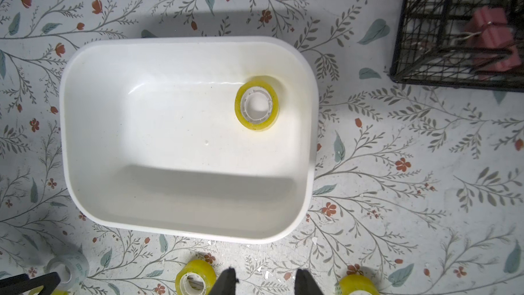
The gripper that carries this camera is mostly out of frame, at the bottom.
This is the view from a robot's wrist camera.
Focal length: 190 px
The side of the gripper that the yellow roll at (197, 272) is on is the left.
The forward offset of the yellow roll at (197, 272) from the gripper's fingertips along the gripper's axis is 9.9 cm.
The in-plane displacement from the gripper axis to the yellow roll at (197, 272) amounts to 8.9 cm left and 12.8 cm down.
